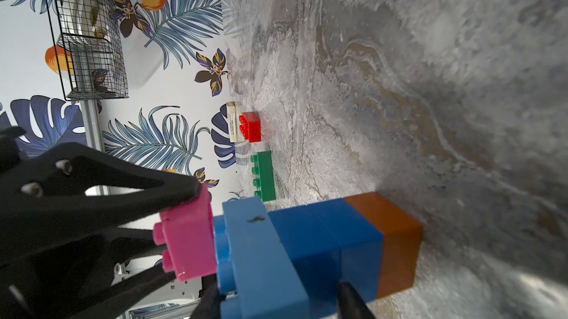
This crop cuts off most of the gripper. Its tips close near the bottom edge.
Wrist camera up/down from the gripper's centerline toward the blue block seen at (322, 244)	up
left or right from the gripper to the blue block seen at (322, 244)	right
